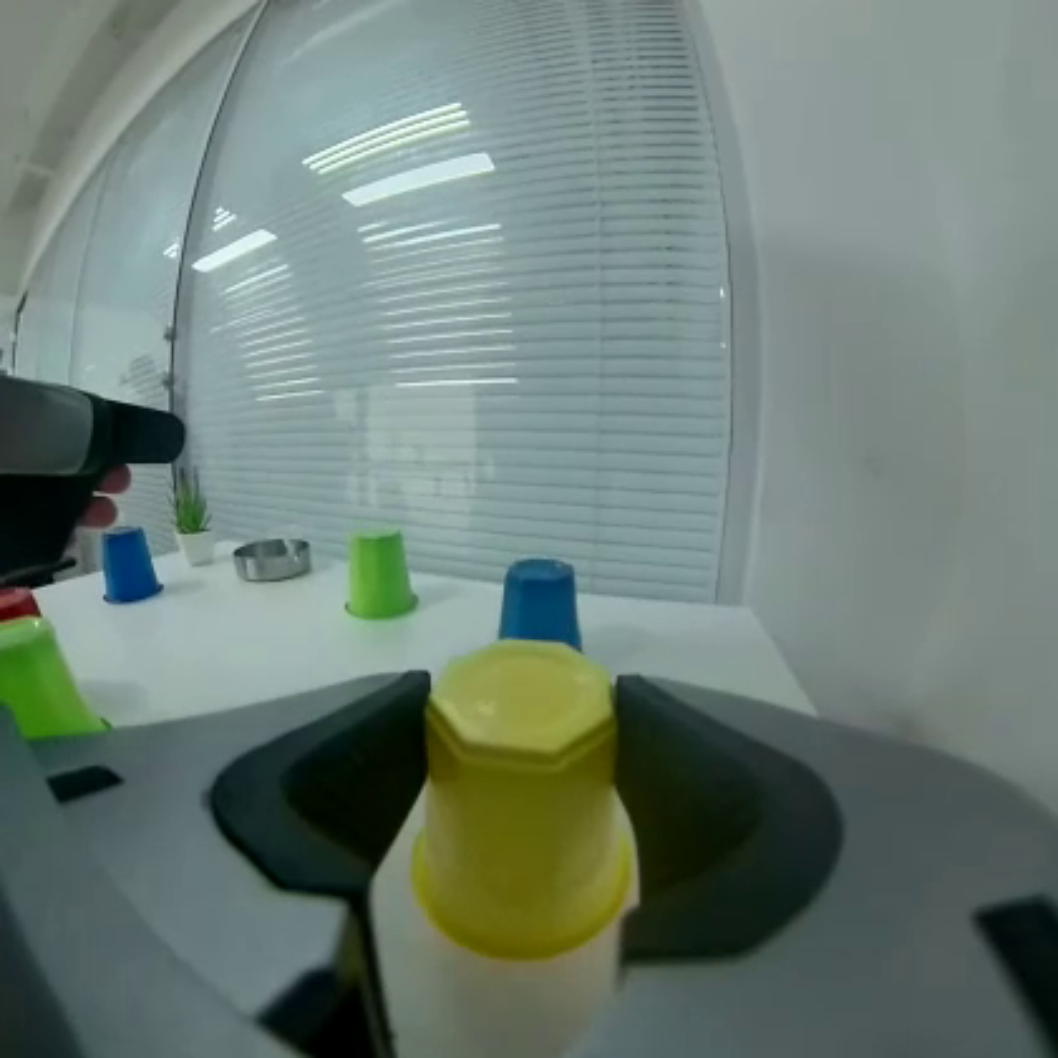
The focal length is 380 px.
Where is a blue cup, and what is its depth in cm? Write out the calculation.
Position in the image: (540, 605)
Edge pixels: (502, 604), (575, 604)
Apparent size = 575 − 502 = 73 px
Real size ≈ 4.7 cm
Distance = focal length × real size ÷ apparent size = 380 × 4.7 ÷ 73 = 24.5 cm
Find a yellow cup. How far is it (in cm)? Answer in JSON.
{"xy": [522, 830], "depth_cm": 8.7}
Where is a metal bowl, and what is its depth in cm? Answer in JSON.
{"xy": [275, 560], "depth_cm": 40.5}
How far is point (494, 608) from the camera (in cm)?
36.8
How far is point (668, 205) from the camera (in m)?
0.373
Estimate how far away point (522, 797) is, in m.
0.087
